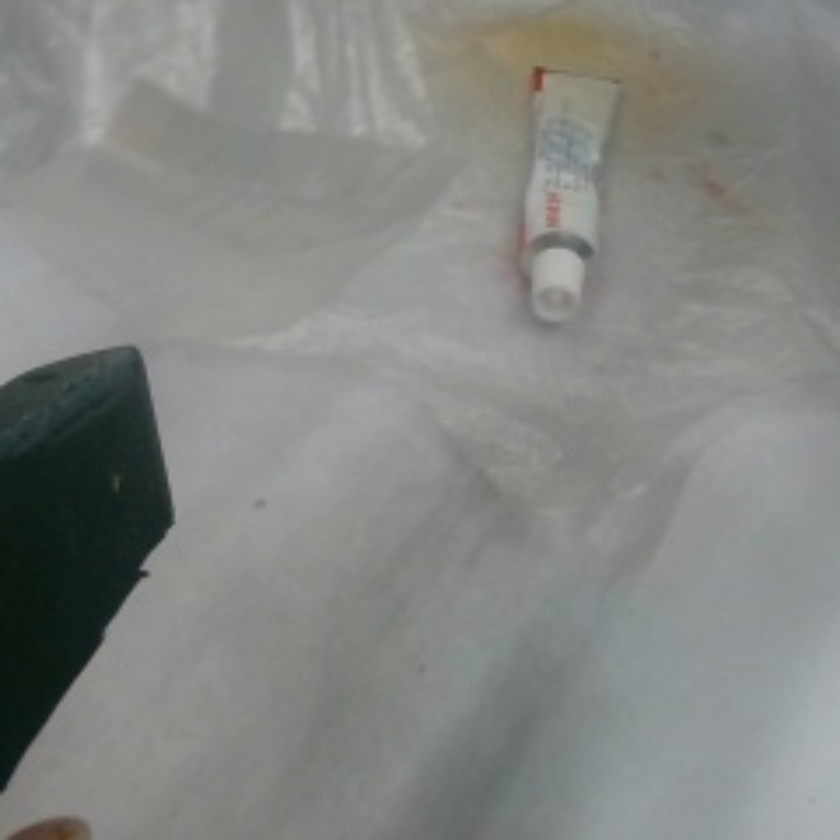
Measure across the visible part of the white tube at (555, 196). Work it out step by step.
True size ≈ 2.2 cm
Opposite edges: (527, 192), (596, 202)
Size in the image = √((596 - 527)² + (202 - 192)²) = 70 px
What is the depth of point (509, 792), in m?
0.145
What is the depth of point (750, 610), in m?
0.173
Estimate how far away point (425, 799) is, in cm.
14.3
